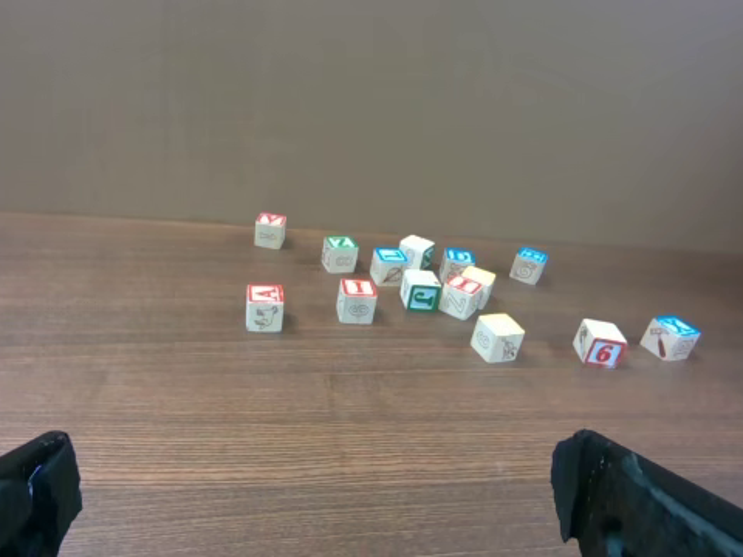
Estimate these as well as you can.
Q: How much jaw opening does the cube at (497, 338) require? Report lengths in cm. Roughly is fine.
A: Best guess: 4 cm.
